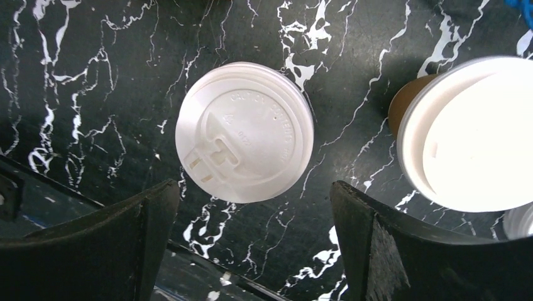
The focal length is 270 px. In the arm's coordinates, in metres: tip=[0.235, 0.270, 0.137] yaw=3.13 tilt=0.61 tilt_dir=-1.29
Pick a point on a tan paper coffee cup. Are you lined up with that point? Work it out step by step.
Tan paper coffee cup: pixel (245, 132)
Going straight down, the gripper lands at: (260, 172)
Error right in the image ≈ -0.009 m
Error up in the image ≈ 0.026 m
Image right, in the arm's axes = (cos(yaw), sin(yaw)) = (cos(3.13), sin(3.13)) = (-1.000, 0.012)
Image up, in the arm's axes = (-sin(yaw), cos(yaw)) = (-0.012, -1.000)
Move = error right × image right + error up × image up = -0.009 × (-1.000, 0.012) + 0.026 × (-0.012, -1.000) = (0.009, -0.026) m
New position = tip + move = (0.235, 0.270) + (0.009, -0.026) = (0.244, 0.244) m
Length of the move = √(0.009² + (-0.026)²) = 0.028 m
Lined up (within 0.02 m)? 0.028 ≥ 0.02, so no
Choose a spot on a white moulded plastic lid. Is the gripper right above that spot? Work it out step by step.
White moulded plastic lid: pixel (264, 106)
Going straight down, the gripper lands at: (260, 172)
Error right in the image ≈ 0.003 m
Error up in the image ≈ 0.041 m
Image right, in the arm's axes = (cos(yaw), sin(yaw)) = (cos(3.13), sin(3.13)) = (-1.000, 0.012)
Image up, in the arm's axes = (-sin(yaw), cos(yaw)) = (-0.012, -1.000)
Move = error right × image right + error up × image up = 0.003 × (-1.000, 0.012) + 0.041 × (-0.012, -1.000) = (-0.003, -0.041) m
New position = tip + move = (0.235, 0.270) + (-0.003, -0.041) = (0.232, 0.229) m
Length of the move = √((-0.003)² + (-0.041)²) = 0.041 m
Lined up (within 0.02 m)? 0.041 ≥ 0.02, so no
